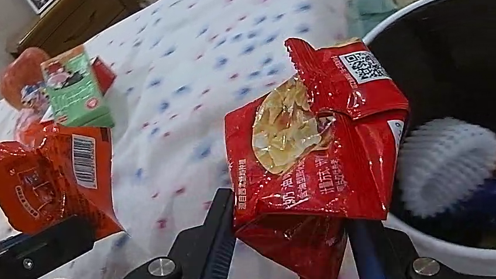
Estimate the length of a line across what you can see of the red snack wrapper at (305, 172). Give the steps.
Actual span: about 7.1 cm
Opposite edges: (248, 244), (385, 73)
Span in the image = sqrt((385 - 248)^2 + (244 - 73)^2) = 219 px
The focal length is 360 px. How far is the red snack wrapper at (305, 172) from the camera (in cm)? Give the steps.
Depth = focal length * actual span / span in the image = 360 * 7.1 / 219 = 11.7 cm
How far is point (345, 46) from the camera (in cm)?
12.9
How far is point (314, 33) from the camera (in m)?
0.253
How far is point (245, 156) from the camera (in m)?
0.122
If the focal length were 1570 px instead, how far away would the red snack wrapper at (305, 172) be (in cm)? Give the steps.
Depth = focal length * actual span / span in the image = 1570 * 7.1 / 219 = 50.9 cm
